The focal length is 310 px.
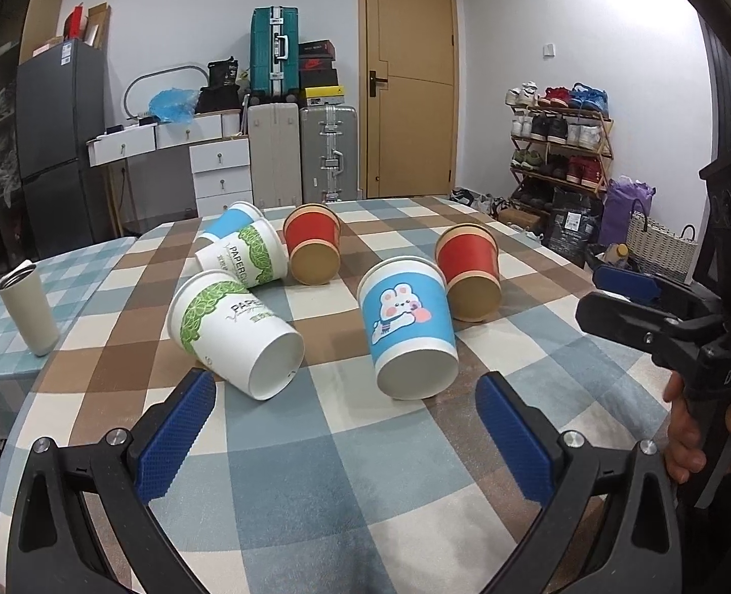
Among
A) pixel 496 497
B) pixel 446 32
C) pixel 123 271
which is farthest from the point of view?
pixel 446 32

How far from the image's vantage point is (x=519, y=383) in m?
0.216

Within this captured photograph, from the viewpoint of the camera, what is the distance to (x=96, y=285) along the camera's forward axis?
18.22 inches

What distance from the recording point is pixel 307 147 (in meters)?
1.641

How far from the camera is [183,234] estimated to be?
0.468 meters

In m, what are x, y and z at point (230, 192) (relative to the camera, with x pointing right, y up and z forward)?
(-0.768, 0.595, 1.592)

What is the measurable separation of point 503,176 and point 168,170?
8.260ft

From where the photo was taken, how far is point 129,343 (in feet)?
0.741

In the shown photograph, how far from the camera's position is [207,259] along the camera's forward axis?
27.3 cm

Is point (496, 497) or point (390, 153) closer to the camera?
point (496, 497)

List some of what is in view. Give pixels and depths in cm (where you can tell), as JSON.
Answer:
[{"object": "blue bunny cup", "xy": [405, 327], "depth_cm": 18.6}, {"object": "beige tumbler", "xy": [28, 309]}, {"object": "red cup", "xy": [471, 278], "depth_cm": 25.7}, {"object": "shoe rack", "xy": [560, 140], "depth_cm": 137.5}, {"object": "checked tablecloth", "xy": [352, 469], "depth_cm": 15.7}, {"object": "white cup", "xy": [243, 259], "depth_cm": 28.7}]

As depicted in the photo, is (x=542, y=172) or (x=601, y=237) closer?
(x=601, y=237)

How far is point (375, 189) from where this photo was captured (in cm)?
247.6

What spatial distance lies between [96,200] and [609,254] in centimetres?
253.8

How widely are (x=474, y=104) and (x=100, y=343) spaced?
3.012m

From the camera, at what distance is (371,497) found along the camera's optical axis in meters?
0.142

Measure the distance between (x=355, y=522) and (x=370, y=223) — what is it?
0.468m

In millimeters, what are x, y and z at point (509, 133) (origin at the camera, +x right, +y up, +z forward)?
(1172, 1278, 2053)
